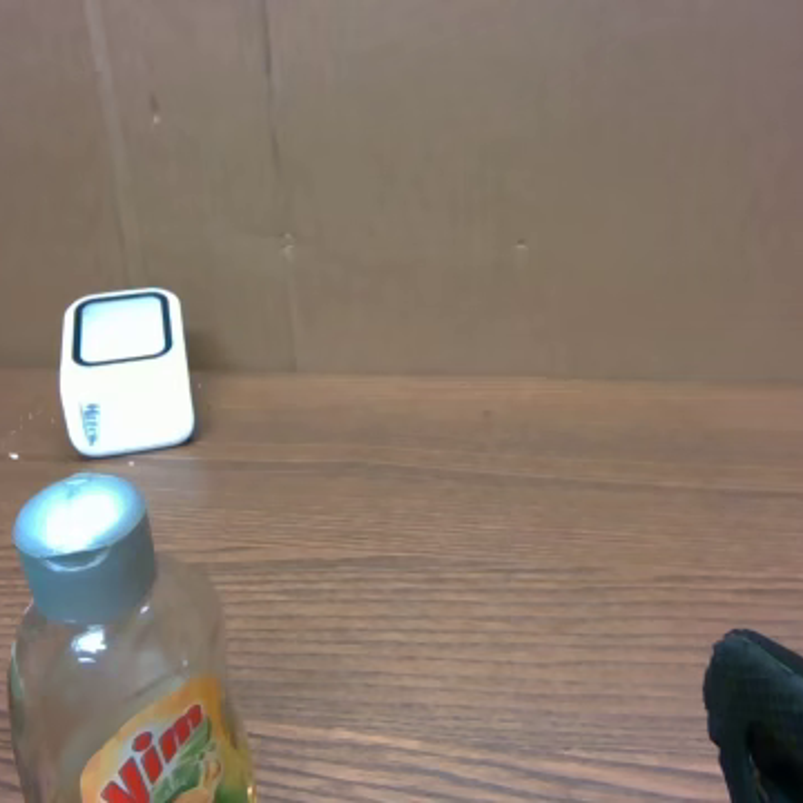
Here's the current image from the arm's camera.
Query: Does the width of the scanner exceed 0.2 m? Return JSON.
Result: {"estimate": false}
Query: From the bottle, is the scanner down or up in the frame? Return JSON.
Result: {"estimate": "up"}
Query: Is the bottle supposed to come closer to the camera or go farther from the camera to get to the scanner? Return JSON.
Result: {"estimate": "farther"}
